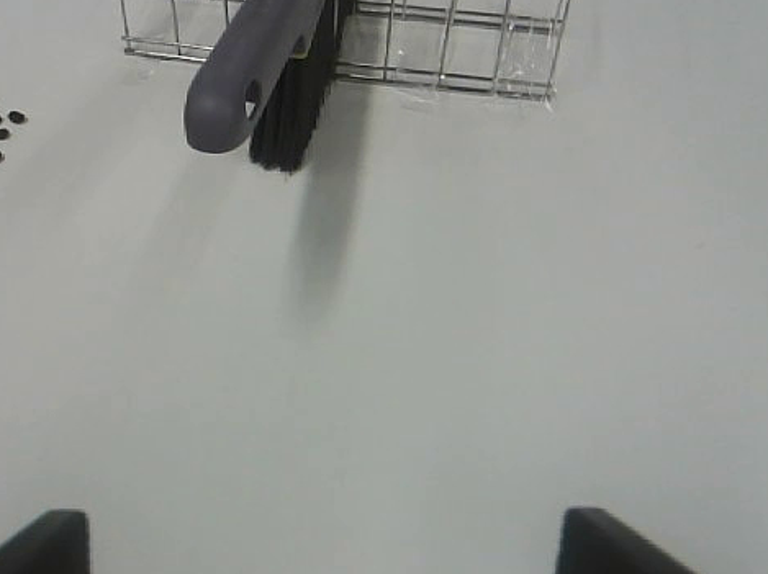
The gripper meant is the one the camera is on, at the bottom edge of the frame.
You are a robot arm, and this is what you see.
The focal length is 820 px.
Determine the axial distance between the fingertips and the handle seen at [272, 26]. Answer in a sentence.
Depth-wise, along the approach, the handle seen at [272, 26] lies in front of the fingers by 30.6 cm.
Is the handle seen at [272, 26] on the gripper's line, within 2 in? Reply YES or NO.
NO
